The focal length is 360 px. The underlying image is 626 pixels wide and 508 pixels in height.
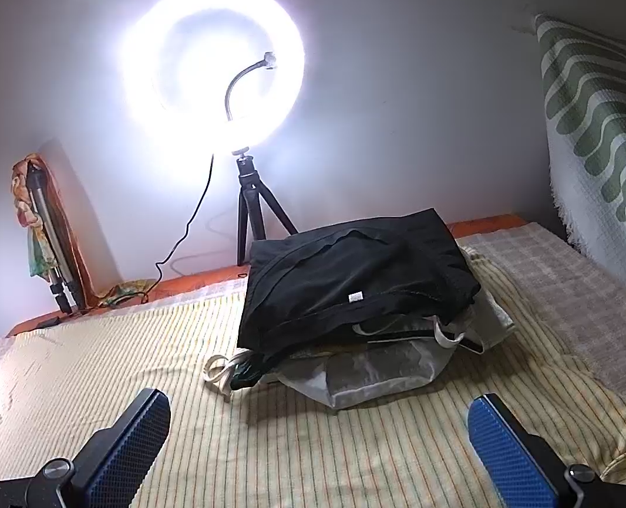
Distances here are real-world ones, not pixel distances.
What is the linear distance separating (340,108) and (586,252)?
1.557 feet

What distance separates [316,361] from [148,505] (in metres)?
0.213

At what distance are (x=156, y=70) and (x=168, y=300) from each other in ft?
1.243

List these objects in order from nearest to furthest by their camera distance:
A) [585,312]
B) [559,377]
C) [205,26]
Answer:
[559,377]
[585,312]
[205,26]

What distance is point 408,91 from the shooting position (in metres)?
0.554

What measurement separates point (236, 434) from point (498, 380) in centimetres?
25.4

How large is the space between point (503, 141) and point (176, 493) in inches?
28.15

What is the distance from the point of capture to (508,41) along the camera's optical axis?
507 millimetres

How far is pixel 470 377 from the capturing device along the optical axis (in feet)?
1.021

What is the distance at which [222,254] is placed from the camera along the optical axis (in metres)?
0.654

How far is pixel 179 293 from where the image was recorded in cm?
60.8

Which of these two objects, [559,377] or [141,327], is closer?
[559,377]

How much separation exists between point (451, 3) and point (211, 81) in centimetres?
41.9

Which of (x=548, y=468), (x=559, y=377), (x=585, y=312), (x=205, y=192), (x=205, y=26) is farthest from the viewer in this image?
(x=205, y=192)

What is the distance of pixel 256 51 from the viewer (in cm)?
48.2

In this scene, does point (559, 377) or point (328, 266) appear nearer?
point (559, 377)

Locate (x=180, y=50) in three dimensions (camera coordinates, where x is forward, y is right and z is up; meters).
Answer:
(0.465, -0.197, 0.314)

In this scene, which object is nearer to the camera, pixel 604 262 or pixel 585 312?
pixel 585 312

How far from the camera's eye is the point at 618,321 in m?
0.322

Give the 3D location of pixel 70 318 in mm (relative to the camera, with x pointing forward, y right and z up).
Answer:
(613, -494, -115)

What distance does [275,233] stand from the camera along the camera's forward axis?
2.117 feet

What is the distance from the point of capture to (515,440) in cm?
7.2

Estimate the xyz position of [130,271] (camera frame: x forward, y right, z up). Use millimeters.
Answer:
(659, -361, -27)
